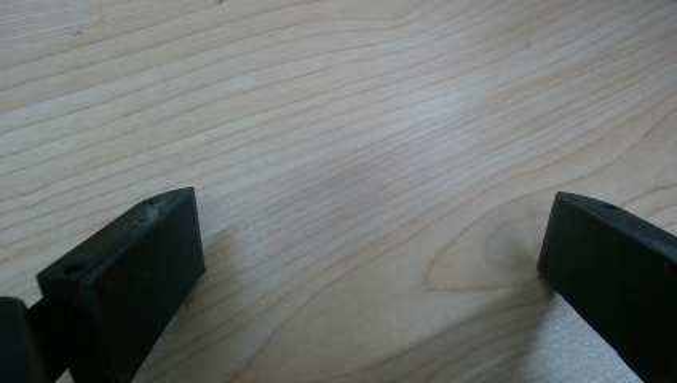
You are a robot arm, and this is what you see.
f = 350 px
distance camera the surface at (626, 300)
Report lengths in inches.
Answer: 2.5 inches
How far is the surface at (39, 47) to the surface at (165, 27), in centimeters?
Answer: 4.6 centimeters
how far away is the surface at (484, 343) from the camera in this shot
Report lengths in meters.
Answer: 0.087 meters
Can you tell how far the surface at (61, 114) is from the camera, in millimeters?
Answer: 117 millimeters
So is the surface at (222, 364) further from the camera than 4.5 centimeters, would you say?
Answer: yes
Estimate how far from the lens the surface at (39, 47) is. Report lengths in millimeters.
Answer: 130 millimeters
